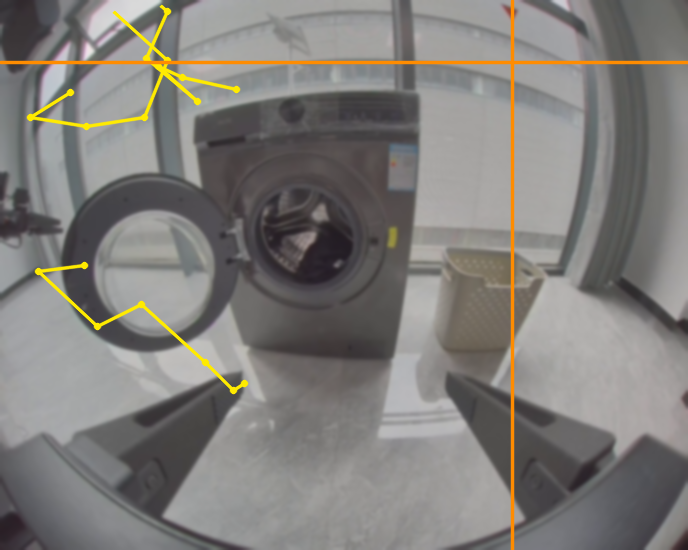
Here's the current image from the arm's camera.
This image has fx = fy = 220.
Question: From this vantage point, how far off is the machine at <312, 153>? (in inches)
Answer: About 18.5 inches.

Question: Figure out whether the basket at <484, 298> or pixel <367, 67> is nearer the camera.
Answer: The basket at <484, 298>.

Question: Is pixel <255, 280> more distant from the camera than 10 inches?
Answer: Yes.

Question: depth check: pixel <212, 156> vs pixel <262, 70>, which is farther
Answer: Pixel <262, 70>.

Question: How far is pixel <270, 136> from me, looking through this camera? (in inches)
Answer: About 17.7 inches.

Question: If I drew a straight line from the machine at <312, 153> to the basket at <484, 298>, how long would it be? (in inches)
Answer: About 27.3 inches.

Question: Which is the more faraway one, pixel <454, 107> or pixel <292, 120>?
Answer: Pixel <454, 107>.

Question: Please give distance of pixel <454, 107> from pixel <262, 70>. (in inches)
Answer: About 43.1 inches.

